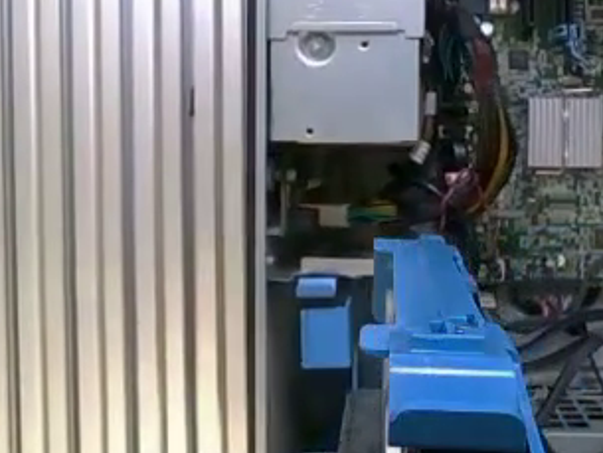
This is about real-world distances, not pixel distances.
Please estimate how far pixel 137,198 lies from pixel 12,273.
10.3 centimetres
More than 70 centimetres between the camera and pixel 182,143?
no
Check whether the distance from the camera to pixel 12,273 exceeds 70 centimetres.
no
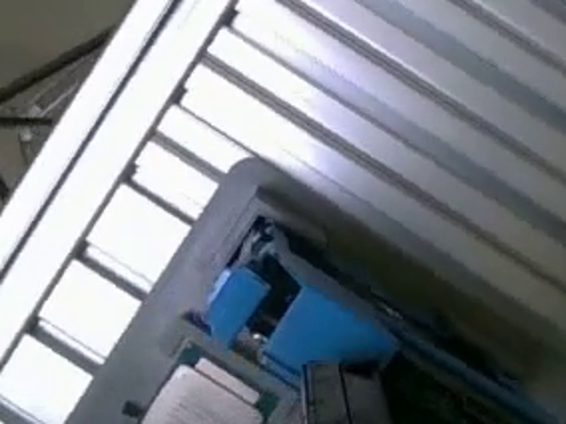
Please estimate how far pixel 417,235 lies from pixel 337,325.
16.7 centimetres
More than 25 centimetres between the camera and pixel 419,66?
yes
Check whether the distance from the camera to pixel 343,325 exceeds 10 centimetres.
yes
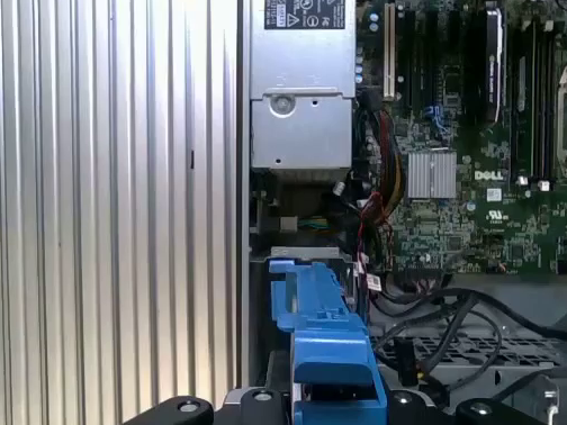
Please estimate how far pixel 459,59 lies from pixel 214,329.
36.3 centimetres
More than 53 centimetres between the camera and pixel 452,183?
no
Check whether the distance from the camera to pixel 501,294 exceeds 26 centimetres.
yes
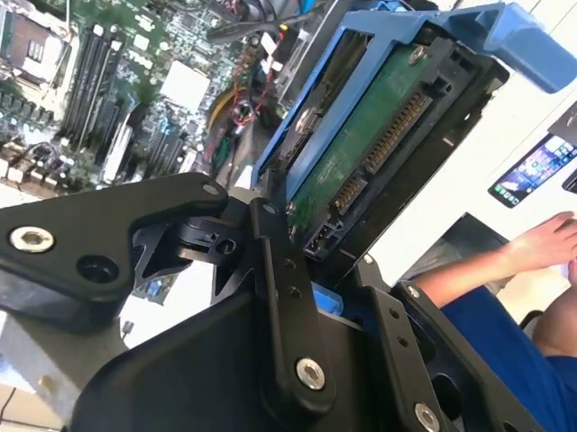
Please estimate how far pixel 361,362 lies from pixel 527,134.
56.6 centimetres
More than 30 centimetres between the camera and pixel 514,270?
yes
Check whether the distance from the camera to pixel 390,190 exceeds 20 centimetres.
no
